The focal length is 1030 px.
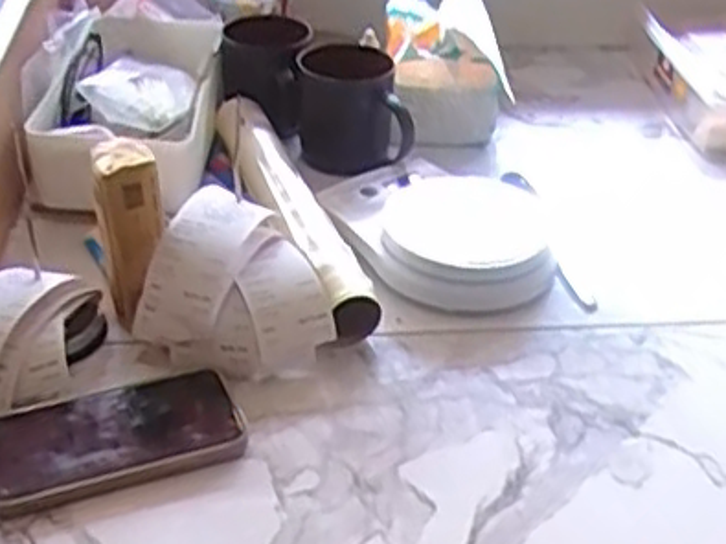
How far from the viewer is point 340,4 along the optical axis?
0.950m

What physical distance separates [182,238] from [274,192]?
0.112m

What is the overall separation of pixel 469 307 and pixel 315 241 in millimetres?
119

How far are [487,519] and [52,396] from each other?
27.7cm

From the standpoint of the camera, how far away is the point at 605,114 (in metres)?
0.955

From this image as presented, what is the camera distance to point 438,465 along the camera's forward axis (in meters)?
0.615

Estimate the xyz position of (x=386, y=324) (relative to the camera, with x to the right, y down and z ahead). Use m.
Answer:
(0.016, 0.036, 0.697)

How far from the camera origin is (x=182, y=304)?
25.50 inches

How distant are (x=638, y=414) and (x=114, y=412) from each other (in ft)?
1.069

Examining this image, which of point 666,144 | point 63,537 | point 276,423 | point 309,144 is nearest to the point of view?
point 63,537

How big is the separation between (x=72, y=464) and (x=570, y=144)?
1.765ft

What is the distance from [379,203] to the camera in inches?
31.23

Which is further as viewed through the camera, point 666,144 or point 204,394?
point 666,144

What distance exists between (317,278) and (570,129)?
0.373 m

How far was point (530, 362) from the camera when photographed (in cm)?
68.2

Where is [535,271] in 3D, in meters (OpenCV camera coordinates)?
(0.125, -0.001, 0.742)

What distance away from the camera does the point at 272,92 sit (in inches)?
32.89

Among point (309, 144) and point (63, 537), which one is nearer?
point (63, 537)

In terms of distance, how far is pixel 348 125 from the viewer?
81.4cm

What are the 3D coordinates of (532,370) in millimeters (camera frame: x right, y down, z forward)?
(112, 65, 676)

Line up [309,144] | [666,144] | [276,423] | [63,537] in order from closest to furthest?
[63,537], [276,423], [309,144], [666,144]

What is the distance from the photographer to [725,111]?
0.889 metres
